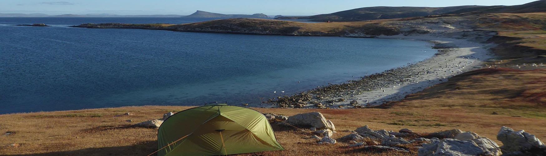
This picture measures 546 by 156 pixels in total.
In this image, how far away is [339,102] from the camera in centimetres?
4291

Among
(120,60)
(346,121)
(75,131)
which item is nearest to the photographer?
(75,131)

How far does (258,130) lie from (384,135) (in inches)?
323

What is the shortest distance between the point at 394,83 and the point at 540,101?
22.6 meters

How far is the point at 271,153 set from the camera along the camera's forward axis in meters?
16.5

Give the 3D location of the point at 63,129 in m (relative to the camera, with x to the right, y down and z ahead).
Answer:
(-14.96, 3.69, 22.52)

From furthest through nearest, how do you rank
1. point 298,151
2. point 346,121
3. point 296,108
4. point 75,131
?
point 296,108, point 346,121, point 75,131, point 298,151

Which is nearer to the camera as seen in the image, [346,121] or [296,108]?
[346,121]

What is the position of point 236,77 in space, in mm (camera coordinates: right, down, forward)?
(-6815, -29, 58531)

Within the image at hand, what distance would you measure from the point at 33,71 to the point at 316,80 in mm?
51000

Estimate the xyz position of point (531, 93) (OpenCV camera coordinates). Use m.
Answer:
(28.26, 1.72, 34.47)

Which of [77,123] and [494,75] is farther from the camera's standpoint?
[494,75]

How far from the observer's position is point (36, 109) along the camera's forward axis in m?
37.8

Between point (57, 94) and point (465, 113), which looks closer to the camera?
point (465, 113)

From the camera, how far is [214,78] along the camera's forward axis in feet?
190

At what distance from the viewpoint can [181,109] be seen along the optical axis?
33.9 m

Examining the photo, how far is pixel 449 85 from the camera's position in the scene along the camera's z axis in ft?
150

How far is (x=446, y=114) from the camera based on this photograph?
2970 centimetres

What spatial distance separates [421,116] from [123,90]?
40.6m

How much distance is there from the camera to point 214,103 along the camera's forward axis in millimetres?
18922

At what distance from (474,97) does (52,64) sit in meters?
74.6

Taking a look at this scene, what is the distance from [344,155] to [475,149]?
18.1 feet

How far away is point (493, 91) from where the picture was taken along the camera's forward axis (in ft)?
125
